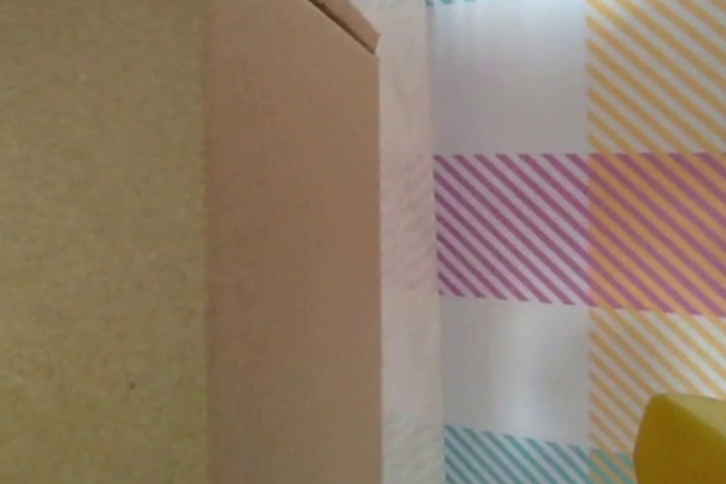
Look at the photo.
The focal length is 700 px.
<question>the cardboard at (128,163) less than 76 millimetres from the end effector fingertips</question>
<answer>yes</answer>
